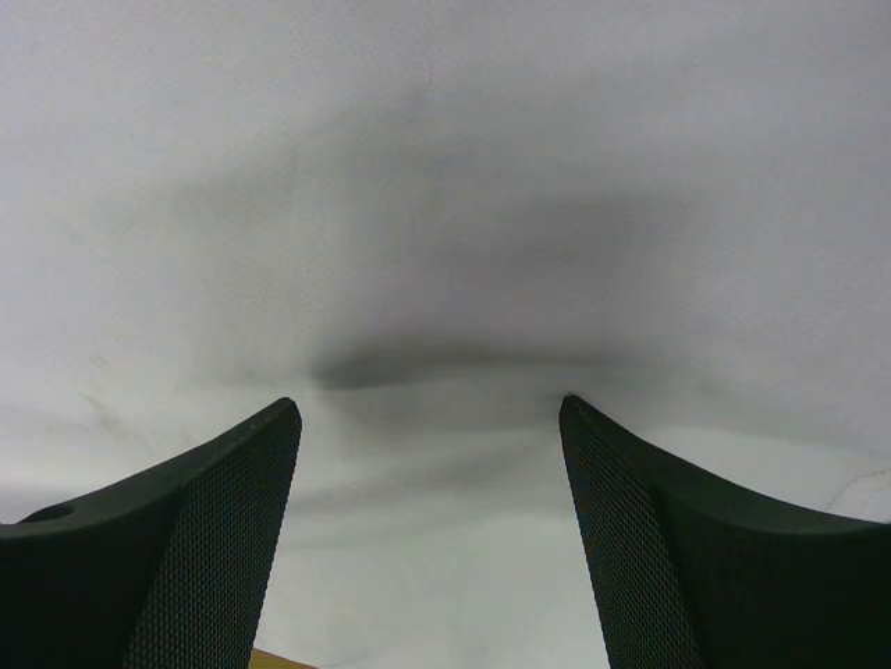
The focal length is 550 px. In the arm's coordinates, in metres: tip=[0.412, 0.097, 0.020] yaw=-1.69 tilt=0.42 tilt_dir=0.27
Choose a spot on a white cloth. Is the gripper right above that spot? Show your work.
White cloth: at (422, 219)
Going straight down, the gripper lands at: (431, 398)
Offset right in the image ≈ 0.000 m
Offset up in the image ≈ 0.051 m
Image right, in the arm's axes = (cos(yaw), sin(yaw)) = (cos(-1.69), sin(-1.69)) = (-0.119, -0.993)
Image up, in the arm's axes = (-sin(yaw), cos(yaw)) = (0.993, -0.119)
Move = offset right × image right + offset up × image up = 0.000 × (-0.119, -0.993) + 0.051 × (0.993, -0.119) = (0.051, -0.006) m
Target = tip + move = (0.412, 0.097) + (0.051, -0.006) = (0.463, 0.091) m
Distance to move = √(0.051² + (-0.006)²) = 0.051 m
Lined up (within 0.02 m)? 0.051 ≥ 0.02, so no
